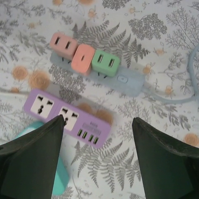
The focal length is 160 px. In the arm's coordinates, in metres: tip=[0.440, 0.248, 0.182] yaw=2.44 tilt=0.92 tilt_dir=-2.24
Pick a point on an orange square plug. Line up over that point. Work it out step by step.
Orange square plug: at (83, 59)
Where the gripper would land: (102, 113)
Offset right in the image ≈ -0.028 m
Offset up in the image ≈ 0.085 m
Image right, in the arm's axes = (cos(yaw), sin(yaw)) = (cos(2.44), sin(2.44)) = (-0.764, 0.645)
Image up, in the arm's axes = (-sin(yaw), cos(yaw)) = (-0.645, -0.764)
Move = offset right × image right + offset up × image up = -0.028 × (-0.764, 0.645) + 0.085 × (-0.645, -0.764) = (-0.033, -0.083) m
Target = tip + move = (0.440, 0.248) + (-0.033, -0.083) = (0.407, 0.165) m
Distance to move = √((-0.033)² + (-0.083)²) = 0.089 m
Lined up to begin with (within 0.02 m)? 0.089 ≥ 0.02, so no
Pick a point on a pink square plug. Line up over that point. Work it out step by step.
Pink square plug: at (62, 45)
Where the gripper would land: (102, 113)
Offset right in the image ≈ -0.059 m
Offset up in the image ≈ 0.106 m
Image right, in the arm's axes = (cos(yaw), sin(yaw)) = (cos(2.44), sin(2.44)) = (-0.764, 0.645)
Image up, in the arm's axes = (-sin(yaw), cos(yaw)) = (-0.645, -0.764)
Move = offset right × image right + offset up × image up = -0.059 × (-0.764, 0.645) + 0.106 × (-0.645, -0.764) = (-0.023, -0.119) m
Target = tip + move = (0.440, 0.248) + (-0.023, -0.119) = (0.417, 0.129) m
Distance to move = √((-0.023)² + (-0.119)²) = 0.121 m
Lined up to begin with (within 0.02 m)? 0.121 ≥ 0.02, so no
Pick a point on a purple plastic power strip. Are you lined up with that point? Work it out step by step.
Purple plastic power strip: at (49, 105)
Where the gripper would land: (102, 113)
Offset right in the image ≈ -0.093 m
Offset up in the image ≈ 0.013 m
Image right, in the arm's axes = (cos(yaw), sin(yaw)) = (cos(2.44), sin(2.44)) = (-0.764, 0.645)
Image up, in the arm's axes = (-sin(yaw), cos(yaw)) = (-0.645, -0.764)
Move = offset right × image right + offset up × image up = -0.093 × (-0.764, 0.645) + 0.013 × (-0.645, -0.764) = (0.063, -0.070) m
Target = tip + move = (0.440, 0.248) + (0.063, -0.070) = (0.503, 0.178) m
Distance to move = √(0.063² + (-0.070)²) = 0.094 m
Lined up (within 0.02 m)? 0.094 ≥ 0.02, so no
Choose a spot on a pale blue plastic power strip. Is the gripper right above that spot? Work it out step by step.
Pale blue plastic power strip: at (126, 78)
Where the gripper would land: (102, 113)
Offset right in the image ≈ 0.042 m
Offset up in the image ≈ 0.062 m
Image right, in the arm's axes = (cos(yaw), sin(yaw)) = (cos(2.44), sin(2.44)) = (-0.764, 0.645)
Image up, in the arm's axes = (-sin(yaw), cos(yaw)) = (-0.645, -0.764)
Move = offset right × image right + offset up × image up = 0.042 × (-0.764, 0.645) + 0.062 × (-0.645, -0.764) = (-0.072, -0.020) m
Target = tip + move = (0.440, 0.248) + (-0.072, -0.020) = (0.368, 0.228) m
Distance to move = √((-0.072)² + (-0.020)²) = 0.075 m
Lined up (within 0.02 m)? 0.075 ≥ 0.02, so no
